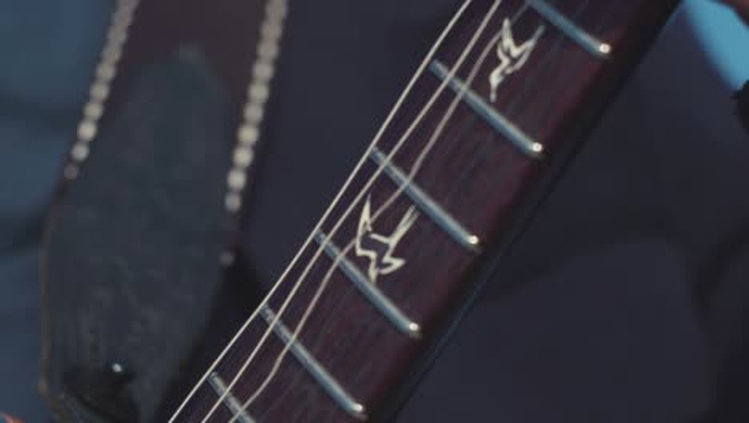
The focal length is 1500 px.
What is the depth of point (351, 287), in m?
0.337
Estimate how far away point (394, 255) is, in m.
0.328
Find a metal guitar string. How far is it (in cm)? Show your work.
Pixel: (383, 205)
Edge pixels: (232, 420), (524, 7)
Size in pixels = sqrt((524 - 232)**2 + (420 - 7)**2) = 506 px
Actual size ~ 11.0 cm
Depth = focal length * actual size / size in pixels = 1500 * 11.0 / 506 = 32.6 cm
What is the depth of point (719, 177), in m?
0.422
